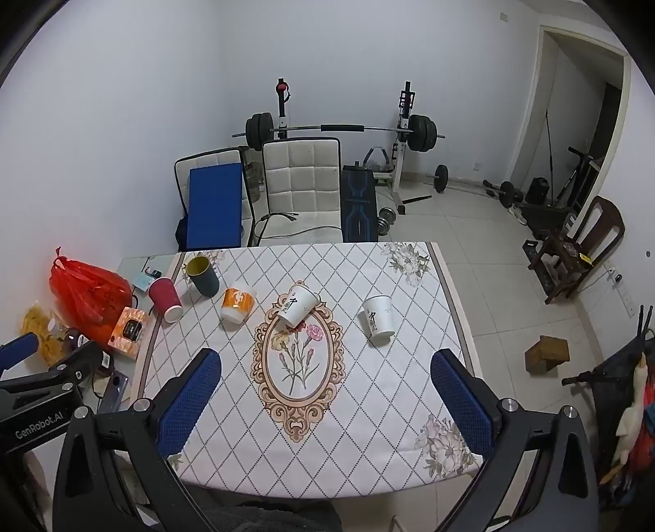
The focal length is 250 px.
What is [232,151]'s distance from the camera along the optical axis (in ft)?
3.506

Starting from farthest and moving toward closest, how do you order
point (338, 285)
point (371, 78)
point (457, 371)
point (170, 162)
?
point (371, 78), point (170, 162), point (338, 285), point (457, 371)

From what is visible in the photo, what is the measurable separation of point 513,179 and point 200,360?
327.6 cm

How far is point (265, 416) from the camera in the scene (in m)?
0.454

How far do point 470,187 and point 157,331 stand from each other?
9.754 ft

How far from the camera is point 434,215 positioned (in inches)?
79.49

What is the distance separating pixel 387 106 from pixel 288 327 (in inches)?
80.94

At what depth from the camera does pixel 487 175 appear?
2.247 metres

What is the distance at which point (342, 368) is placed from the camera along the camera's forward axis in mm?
524

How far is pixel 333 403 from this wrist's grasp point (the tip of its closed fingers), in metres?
0.409

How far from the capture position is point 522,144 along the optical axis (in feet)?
5.899

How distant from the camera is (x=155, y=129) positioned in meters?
0.824

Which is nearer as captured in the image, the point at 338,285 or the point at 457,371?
the point at 457,371

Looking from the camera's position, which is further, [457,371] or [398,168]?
[398,168]

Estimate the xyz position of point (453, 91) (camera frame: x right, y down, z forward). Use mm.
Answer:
(1130, -1648, 1557)

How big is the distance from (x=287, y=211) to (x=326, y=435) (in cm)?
114.4

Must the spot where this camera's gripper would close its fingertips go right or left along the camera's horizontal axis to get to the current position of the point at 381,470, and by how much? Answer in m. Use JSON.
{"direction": "right", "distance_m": 0.107}

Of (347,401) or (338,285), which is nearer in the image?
(347,401)

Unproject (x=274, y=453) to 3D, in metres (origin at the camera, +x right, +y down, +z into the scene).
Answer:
(-0.099, 0.345, 0.404)

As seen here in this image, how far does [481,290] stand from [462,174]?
148.8 centimetres

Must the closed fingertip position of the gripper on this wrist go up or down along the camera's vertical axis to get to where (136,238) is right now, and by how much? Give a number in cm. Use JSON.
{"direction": "up", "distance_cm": 20.2}

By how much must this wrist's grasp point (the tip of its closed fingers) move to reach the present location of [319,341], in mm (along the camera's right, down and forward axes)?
(-14, 108, 435)

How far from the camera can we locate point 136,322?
0.530 meters

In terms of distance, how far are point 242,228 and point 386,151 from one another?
5.233ft

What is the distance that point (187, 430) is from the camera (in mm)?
72

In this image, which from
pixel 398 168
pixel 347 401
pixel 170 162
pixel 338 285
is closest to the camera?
pixel 347 401

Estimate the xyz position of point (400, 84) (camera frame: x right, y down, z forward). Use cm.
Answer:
(62.0, -160.9, 157.0)
